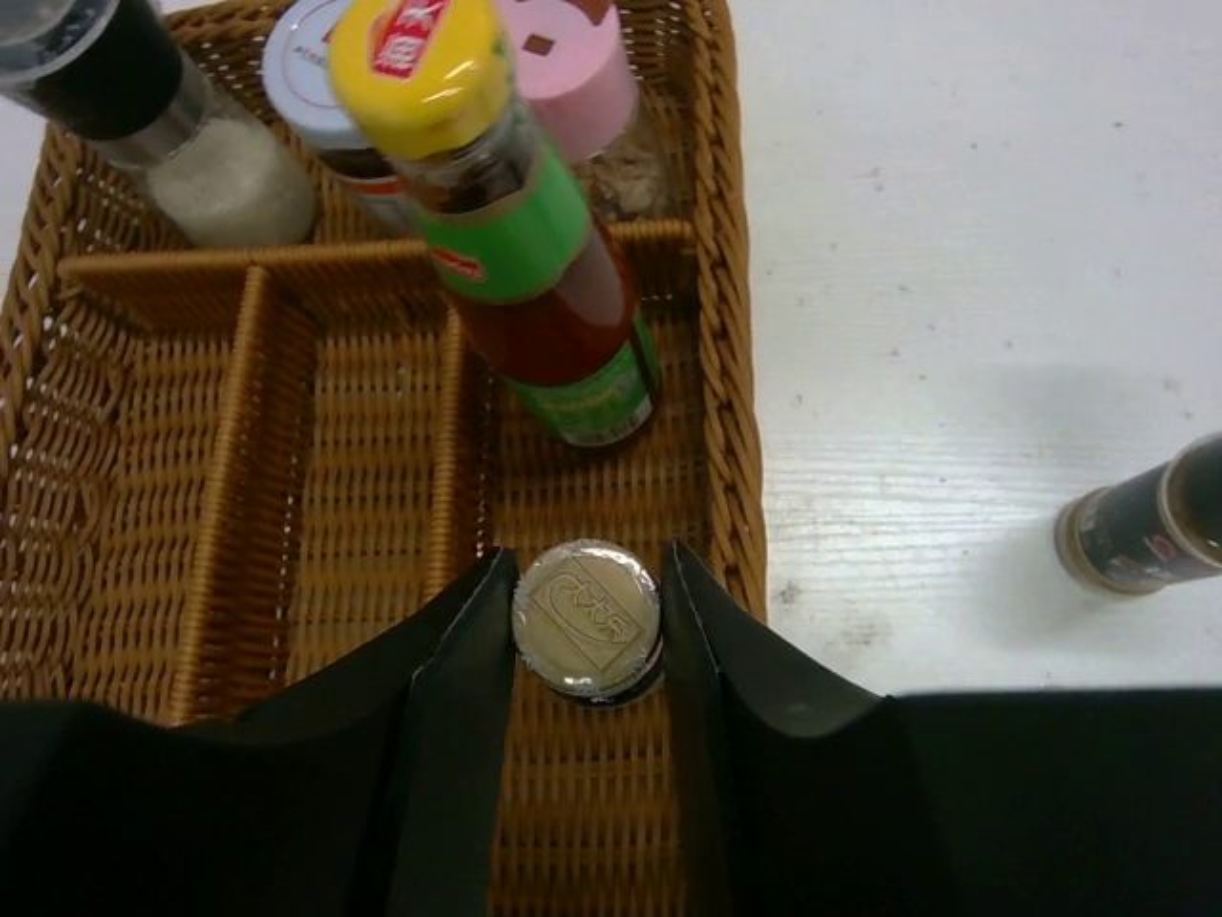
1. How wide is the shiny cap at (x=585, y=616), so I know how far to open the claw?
0.027m
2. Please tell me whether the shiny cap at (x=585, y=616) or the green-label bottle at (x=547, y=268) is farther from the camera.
the green-label bottle
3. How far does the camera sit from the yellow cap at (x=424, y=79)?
0.128m
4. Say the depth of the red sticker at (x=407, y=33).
0.131m
